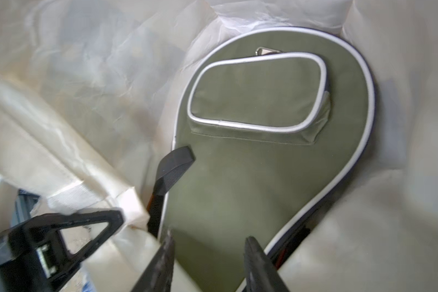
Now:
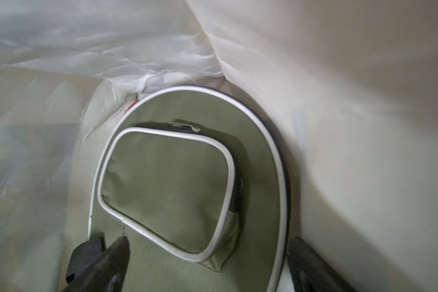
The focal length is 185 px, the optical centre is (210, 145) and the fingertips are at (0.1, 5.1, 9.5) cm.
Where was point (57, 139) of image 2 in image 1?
[169, 60]
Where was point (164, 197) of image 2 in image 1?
[258, 99]
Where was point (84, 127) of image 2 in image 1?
[187, 58]
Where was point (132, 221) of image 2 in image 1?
[227, 121]
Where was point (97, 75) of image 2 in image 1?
[217, 7]
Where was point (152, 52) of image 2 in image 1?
out of view
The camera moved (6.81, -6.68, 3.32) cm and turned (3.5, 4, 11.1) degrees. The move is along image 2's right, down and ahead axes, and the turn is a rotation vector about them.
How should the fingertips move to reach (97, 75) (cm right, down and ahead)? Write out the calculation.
In image 1: (217, 7)
Lens distortion: small
Without the rotation = (217, 7) rotated by (-3.5, -4, -11.1) degrees = (179, 26)
Parallax in x = 179 − 97 = 82 px
Pixels from centre = 179 − 210 = -31 px
Depth = (focal length × move right − pixels from centre × move ahead) ÷ parallax = (185 × 6.81 − (-31) × 3.32) ÷ 82 = (1259.85 − (-102.92)) ÷ 82 = 1362.77 ÷ 82 = 16.6 cm
Right of the camera ≈ -10.1 cm
Down from the camera ≈ -5.9 cm
From the fingertips = (right, down, depth) − fingertips = (-10.1, -5.9, 16.6) − (0.1, 5.1, 9.5) = (-10.2, -11.0, 7.1) cm
Is that point where the fingertips would close? no
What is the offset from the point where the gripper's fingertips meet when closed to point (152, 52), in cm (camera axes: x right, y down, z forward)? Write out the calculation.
In image 1: out of view, so can't triangulate
Estimated depth ≈ 13.9 cm
Right of the camera ≈ -4.4 cm
Down from the camera ≈ -6.6 cm
From the fingertips = (right, down, depth) − fingertips = (-4.4, -6.6, 13.9) − (0.1, 5.1, 9.5) = (-4.5, -11.7, 4.4) cm
Is that point where the fingertips would close? no
